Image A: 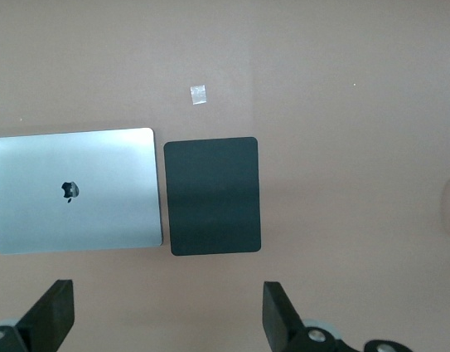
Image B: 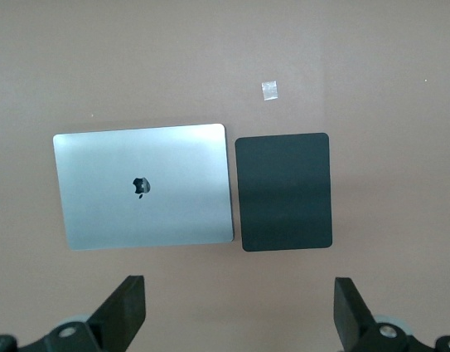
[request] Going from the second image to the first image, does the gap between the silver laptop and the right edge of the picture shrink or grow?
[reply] grow
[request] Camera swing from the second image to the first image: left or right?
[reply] right
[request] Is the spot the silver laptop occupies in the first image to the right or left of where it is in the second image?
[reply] left
